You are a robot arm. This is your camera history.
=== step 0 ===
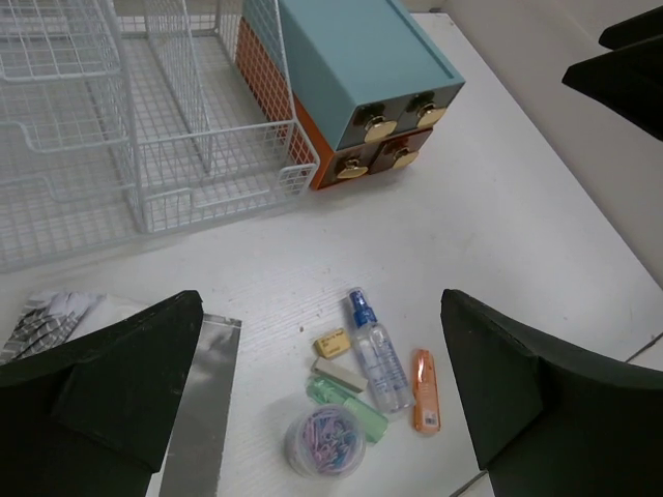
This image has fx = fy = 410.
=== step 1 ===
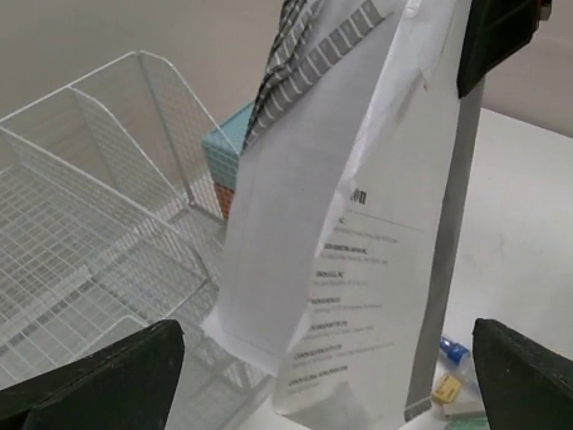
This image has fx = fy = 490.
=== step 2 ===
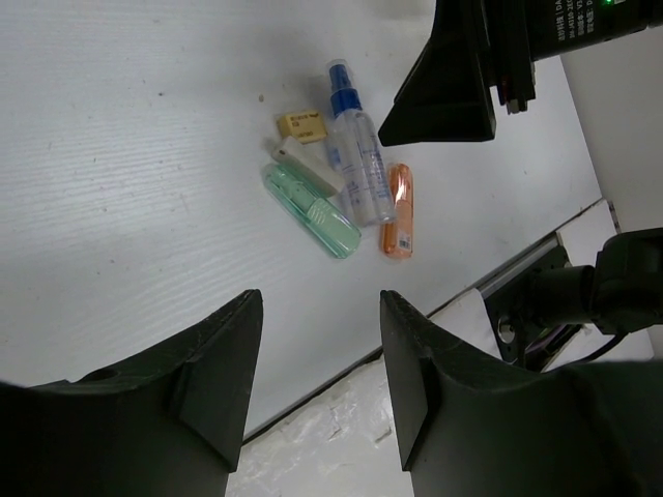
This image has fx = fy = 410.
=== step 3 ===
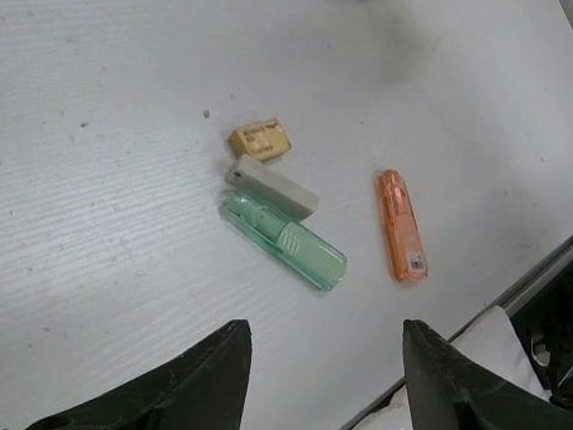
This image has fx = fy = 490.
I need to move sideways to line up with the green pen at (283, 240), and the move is 3cm to the left.
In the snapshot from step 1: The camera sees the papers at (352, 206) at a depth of 19cm.
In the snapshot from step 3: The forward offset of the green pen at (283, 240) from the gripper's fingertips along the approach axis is 12cm.
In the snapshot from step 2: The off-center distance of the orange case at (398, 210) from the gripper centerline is 6cm to the right.
